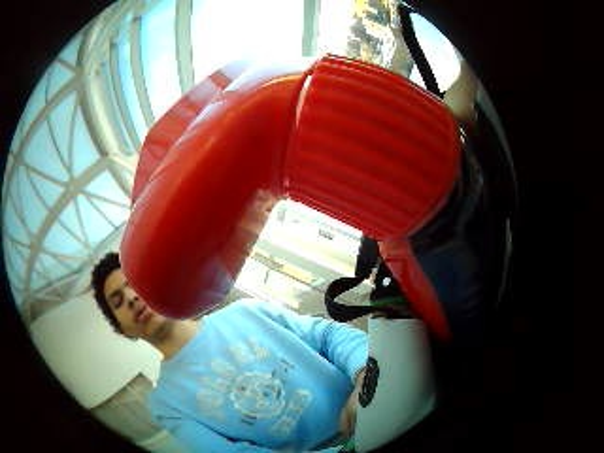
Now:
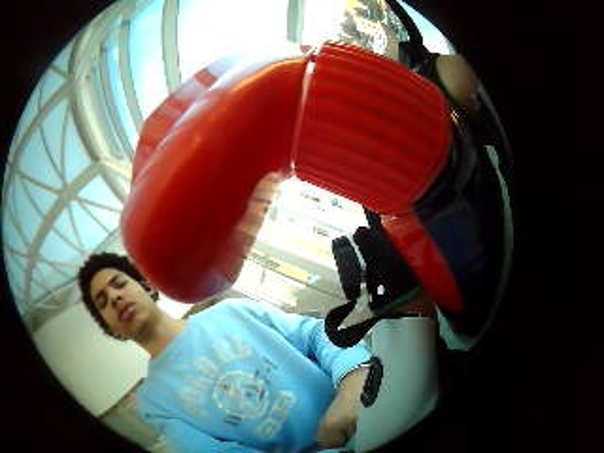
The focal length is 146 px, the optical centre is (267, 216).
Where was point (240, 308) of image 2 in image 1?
[255, 309]
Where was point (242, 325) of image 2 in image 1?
[258, 327]
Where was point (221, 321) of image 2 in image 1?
[237, 323]
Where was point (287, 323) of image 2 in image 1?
[301, 324]
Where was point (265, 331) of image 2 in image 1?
[280, 331]
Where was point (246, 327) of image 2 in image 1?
[261, 328]
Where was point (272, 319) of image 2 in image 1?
[287, 320]
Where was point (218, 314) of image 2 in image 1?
[232, 315]
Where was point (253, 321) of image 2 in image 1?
[269, 322]
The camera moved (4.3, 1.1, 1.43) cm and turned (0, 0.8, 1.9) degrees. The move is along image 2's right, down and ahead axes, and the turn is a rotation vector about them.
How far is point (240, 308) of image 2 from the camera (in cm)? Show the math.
Match in image 1: (255, 309)
Lens distortion: too large to triangulate
Depth ~ 35.1 cm
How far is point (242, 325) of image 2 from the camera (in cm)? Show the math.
Match in image 1: (258, 327)
Lens distortion: too large to triangulate
Depth ~ 30.9 cm
